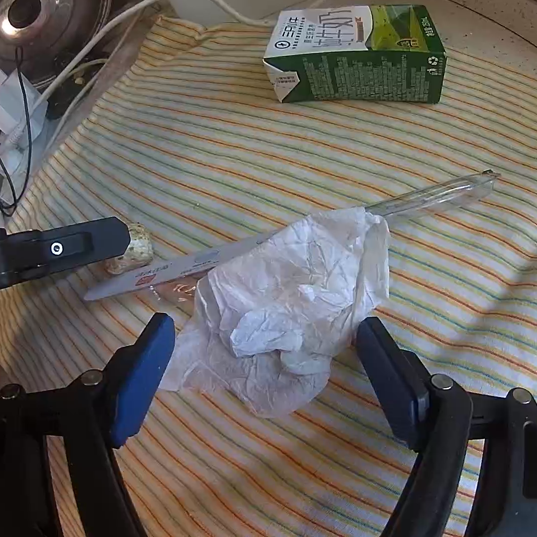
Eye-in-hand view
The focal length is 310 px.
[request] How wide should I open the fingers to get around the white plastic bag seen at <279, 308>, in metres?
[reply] That'd be about 0.061 m.
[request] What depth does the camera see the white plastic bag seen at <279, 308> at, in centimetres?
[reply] It's 12.0 cm away.
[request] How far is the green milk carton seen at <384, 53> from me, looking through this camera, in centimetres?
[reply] Somewhere near 13.4 cm.
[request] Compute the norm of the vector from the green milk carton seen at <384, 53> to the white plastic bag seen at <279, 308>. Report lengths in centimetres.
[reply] Roughly 14.1 cm in a straight line.
